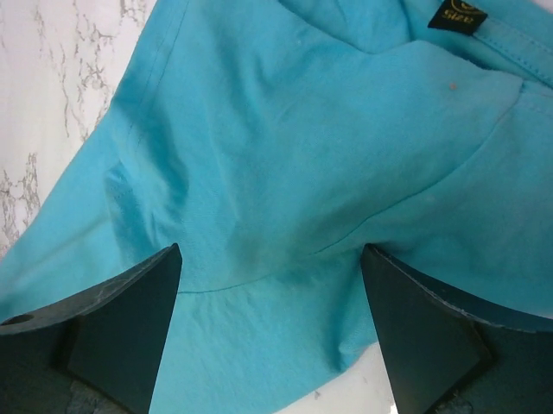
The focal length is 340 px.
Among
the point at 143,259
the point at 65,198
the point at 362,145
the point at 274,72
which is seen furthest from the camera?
the point at 65,198

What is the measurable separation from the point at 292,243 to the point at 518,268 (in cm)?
8.8

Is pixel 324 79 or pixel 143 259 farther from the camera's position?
pixel 143 259

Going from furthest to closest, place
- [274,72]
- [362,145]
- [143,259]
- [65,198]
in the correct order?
[65,198] → [143,259] → [274,72] → [362,145]

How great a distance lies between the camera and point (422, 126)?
0.414ft

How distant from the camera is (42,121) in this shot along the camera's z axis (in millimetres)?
269

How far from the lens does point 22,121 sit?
28.2 centimetres

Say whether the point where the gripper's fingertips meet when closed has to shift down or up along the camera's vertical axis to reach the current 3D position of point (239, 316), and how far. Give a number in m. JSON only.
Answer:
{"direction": "down", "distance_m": 0.036}

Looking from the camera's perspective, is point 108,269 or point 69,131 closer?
point 108,269

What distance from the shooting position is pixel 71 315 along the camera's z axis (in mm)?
76

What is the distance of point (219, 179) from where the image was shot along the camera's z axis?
0.571 ft

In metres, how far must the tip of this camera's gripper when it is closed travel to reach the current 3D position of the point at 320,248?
0.023

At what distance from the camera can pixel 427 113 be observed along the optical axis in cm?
12.6

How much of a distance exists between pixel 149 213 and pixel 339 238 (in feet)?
0.381

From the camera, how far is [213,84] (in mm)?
171

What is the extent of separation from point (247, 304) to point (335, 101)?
0.108m

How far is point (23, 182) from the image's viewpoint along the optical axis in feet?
0.940

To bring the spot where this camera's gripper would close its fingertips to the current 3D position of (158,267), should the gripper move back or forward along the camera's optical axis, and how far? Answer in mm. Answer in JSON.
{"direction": "back", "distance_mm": 28}

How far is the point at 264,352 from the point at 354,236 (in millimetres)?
78

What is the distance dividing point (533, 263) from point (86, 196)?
252mm

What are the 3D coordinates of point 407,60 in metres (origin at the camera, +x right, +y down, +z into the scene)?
(0.052, -0.057, 0.131)

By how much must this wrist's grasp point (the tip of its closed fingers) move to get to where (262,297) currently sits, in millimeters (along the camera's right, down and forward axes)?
(-4, 24, 21)

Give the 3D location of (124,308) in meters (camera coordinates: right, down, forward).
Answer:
(-0.042, 0.028, 0.094)

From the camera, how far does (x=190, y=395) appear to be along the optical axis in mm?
201

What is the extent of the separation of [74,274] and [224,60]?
18.8 cm

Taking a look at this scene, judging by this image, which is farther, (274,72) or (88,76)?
(88,76)

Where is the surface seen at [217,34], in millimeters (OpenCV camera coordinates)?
(-29, -87, 169)
